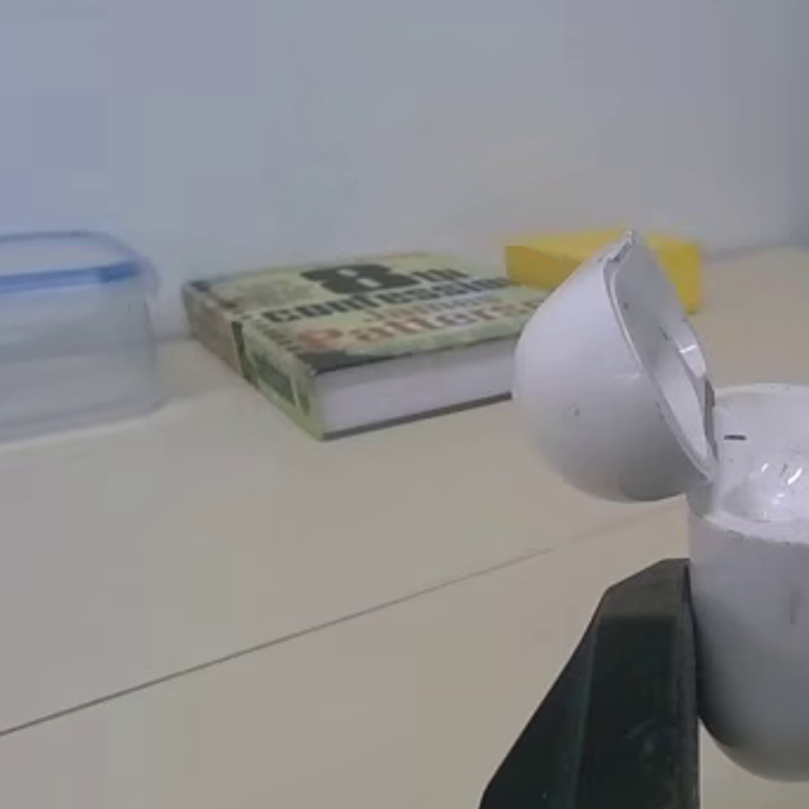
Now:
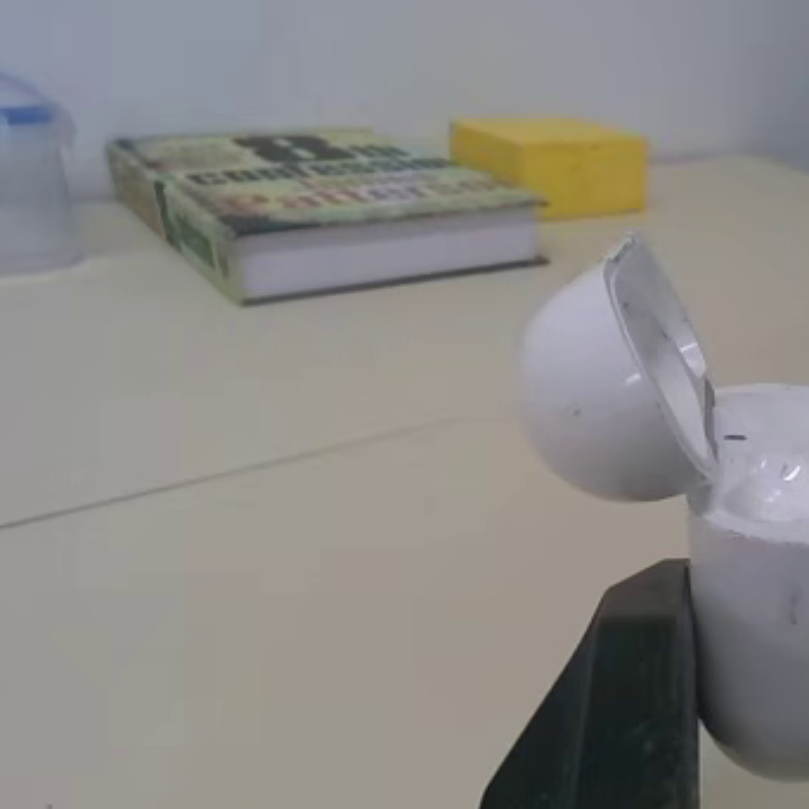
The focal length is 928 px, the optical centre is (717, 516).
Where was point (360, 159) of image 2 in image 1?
[424, 285]
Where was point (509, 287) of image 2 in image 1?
hidden
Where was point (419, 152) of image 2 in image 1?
[479, 273]
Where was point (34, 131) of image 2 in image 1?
[123, 286]
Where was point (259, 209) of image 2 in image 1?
[334, 344]
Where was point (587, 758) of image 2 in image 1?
on the gripper
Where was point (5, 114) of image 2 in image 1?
[99, 273]
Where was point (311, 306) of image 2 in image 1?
[388, 436]
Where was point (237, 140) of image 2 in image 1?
[305, 274]
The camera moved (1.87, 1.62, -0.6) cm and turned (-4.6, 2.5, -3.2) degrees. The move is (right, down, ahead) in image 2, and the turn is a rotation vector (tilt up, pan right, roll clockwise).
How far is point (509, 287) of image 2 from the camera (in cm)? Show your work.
Same point in image 1: hidden, so can't triangulate
Depth ~ 45.8 cm
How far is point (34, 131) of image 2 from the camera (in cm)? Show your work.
Same point in image 1: (123, 286)
Lens distortion: too large to triangulate
Depth ~ 39.5 cm
